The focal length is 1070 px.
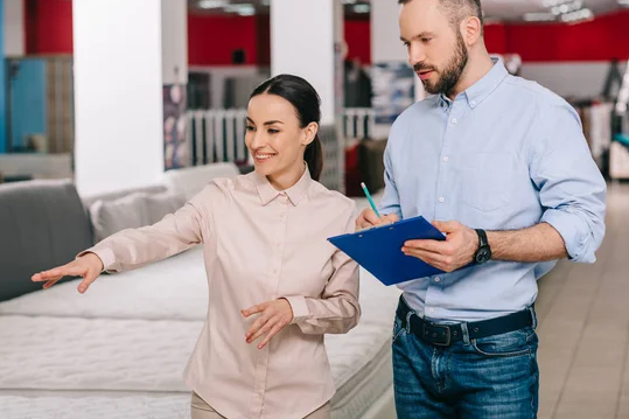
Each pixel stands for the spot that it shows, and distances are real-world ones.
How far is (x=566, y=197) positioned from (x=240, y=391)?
0.78m

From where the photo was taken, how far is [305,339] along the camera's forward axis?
7.54 ft

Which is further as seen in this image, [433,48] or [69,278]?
[69,278]

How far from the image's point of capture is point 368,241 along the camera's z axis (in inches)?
77.7

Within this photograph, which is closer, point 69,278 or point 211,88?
point 69,278

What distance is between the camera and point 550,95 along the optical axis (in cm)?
214

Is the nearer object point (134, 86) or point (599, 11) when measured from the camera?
point (134, 86)

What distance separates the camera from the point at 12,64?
15563 millimetres

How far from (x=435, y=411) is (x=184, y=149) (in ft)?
21.1

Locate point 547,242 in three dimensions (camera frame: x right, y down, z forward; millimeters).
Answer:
(431, 60, 1968)

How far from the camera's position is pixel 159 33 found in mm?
7742

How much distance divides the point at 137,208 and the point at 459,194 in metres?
4.81

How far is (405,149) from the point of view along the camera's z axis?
226 cm

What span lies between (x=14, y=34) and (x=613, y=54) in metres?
17.2

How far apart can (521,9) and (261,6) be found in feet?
19.2

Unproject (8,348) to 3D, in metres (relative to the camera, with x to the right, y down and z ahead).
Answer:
(-1.27, 0.58, 4.41)

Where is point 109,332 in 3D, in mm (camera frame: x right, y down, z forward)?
(-920, 549, 4767)

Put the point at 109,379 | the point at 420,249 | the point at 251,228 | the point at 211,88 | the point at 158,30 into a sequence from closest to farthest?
the point at 420,249 < the point at 251,228 < the point at 109,379 < the point at 158,30 < the point at 211,88

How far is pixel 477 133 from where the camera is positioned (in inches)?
83.8

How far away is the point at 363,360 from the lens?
411cm

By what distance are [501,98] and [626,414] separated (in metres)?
3.20

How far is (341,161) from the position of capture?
1157 centimetres

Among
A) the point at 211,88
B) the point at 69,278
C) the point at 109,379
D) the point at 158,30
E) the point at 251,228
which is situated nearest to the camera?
the point at 251,228
